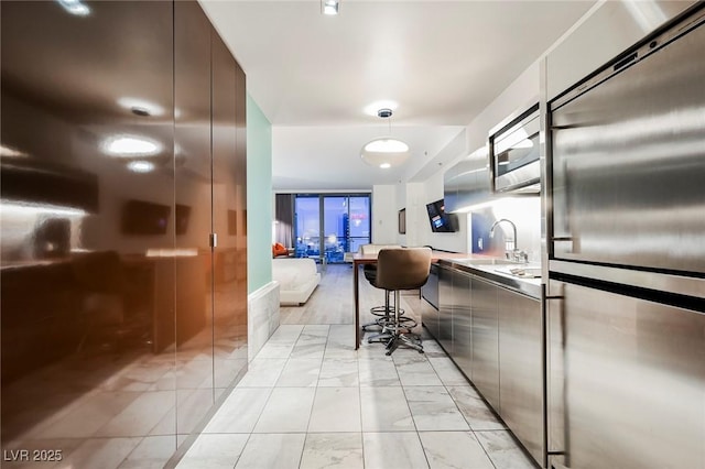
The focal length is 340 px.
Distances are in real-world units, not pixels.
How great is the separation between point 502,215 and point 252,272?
253 centimetres

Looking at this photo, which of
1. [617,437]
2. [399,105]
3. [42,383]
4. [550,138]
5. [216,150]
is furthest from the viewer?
[399,105]

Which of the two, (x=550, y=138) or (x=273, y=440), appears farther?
(x=273, y=440)

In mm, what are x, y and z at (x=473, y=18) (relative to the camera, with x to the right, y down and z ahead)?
(720, -1292, 2006)

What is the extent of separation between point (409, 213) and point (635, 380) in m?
7.82

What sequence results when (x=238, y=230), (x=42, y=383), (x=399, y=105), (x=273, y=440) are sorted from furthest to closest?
(x=399, y=105), (x=238, y=230), (x=273, y=440), (x=42, y=383)

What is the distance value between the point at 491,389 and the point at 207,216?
6.71ft

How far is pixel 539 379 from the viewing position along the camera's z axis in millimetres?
1529

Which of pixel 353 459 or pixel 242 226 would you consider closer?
pixel 353 459

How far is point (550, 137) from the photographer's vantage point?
1.51 m

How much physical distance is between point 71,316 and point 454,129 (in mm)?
4661

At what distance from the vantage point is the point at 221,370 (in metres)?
2.23

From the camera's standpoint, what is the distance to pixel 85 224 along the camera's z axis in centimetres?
106

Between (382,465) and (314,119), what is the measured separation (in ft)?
11.0

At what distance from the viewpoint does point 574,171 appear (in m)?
1.35

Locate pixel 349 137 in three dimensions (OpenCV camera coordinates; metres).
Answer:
(-0.04, -1.59, 5.47)

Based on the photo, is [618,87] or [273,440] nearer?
[618,87]

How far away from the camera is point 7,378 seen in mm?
816

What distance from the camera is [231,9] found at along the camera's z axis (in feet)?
6.32

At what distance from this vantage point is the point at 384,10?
193cm

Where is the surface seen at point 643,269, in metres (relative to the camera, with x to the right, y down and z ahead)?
(0.88, 0.11, 1.02)

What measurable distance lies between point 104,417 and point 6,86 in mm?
1036

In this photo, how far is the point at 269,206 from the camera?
13.1 feet
